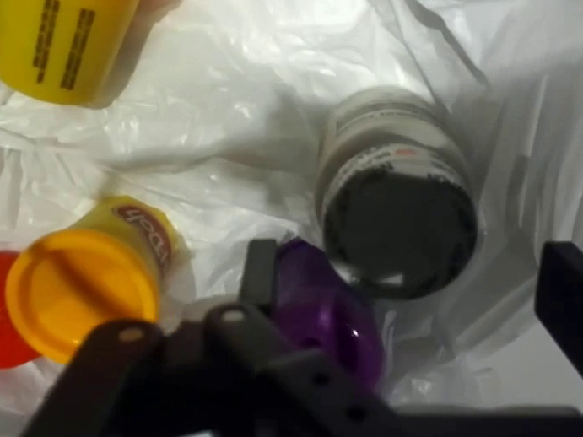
### Suppose a robot must pull the dark lid, not push it, so it ends up further off-centre in the image. Which side of the dark lid should the gripper hold, right or left?
right

### If you stood where the camera is, facing the same way, which way, right or left, would you turn your head to look straight at the dark lid?
right

